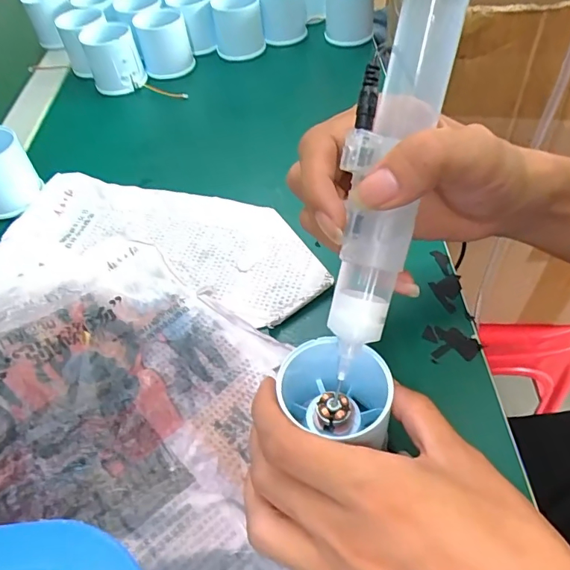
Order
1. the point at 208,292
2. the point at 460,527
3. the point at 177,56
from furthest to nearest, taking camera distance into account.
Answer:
the point at 177,56, the point at 208,292, the point at 460,527

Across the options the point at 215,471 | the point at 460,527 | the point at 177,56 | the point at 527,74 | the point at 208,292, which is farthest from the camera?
the point at 177,56

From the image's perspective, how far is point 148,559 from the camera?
0.665 ft

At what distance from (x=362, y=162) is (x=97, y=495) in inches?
7.75

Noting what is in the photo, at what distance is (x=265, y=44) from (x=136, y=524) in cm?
49.9

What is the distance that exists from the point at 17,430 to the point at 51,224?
17.6 cm

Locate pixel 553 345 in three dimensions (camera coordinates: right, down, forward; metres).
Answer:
(0.352, 0.079, 0.601)

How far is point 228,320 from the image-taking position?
0.960 ft

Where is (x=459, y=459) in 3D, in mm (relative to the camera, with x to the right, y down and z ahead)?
(72, 72, 189)

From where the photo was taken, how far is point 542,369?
632 mm

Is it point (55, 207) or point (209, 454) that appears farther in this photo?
point (55, 207)

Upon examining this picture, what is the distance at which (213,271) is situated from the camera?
0.321 meters

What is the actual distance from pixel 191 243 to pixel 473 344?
0.203 m

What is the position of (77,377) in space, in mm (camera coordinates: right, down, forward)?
(-123, 55, 272)

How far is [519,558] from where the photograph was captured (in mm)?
157

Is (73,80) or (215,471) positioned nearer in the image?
(215,471)

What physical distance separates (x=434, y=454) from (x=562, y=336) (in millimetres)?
500

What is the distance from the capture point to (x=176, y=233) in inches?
13.56

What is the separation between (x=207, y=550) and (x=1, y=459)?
0.118 meters

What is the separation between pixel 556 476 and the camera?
0.339m

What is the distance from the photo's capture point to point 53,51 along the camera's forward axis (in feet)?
1.878

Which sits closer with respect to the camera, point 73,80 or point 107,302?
point 107,302

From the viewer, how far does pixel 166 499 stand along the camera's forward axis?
0.219 metres
